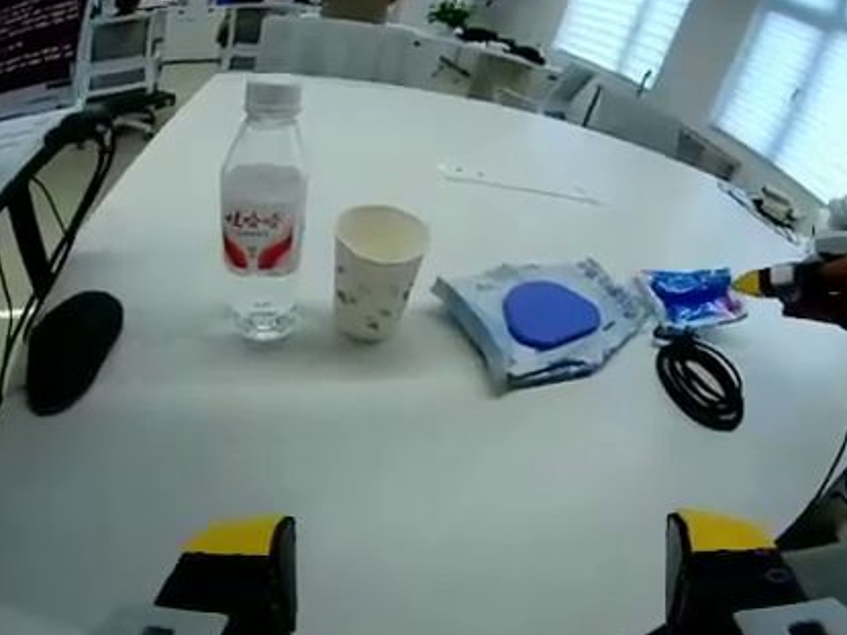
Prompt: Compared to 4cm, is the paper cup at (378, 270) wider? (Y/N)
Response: Y

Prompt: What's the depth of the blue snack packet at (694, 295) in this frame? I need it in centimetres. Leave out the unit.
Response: 46.0

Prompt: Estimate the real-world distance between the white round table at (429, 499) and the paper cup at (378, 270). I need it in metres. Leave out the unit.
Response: 0.137

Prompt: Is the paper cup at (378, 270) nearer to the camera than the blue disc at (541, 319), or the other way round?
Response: paper cup

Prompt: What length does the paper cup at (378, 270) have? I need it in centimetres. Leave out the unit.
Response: 9.6

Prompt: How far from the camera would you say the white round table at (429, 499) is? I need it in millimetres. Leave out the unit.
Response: 232

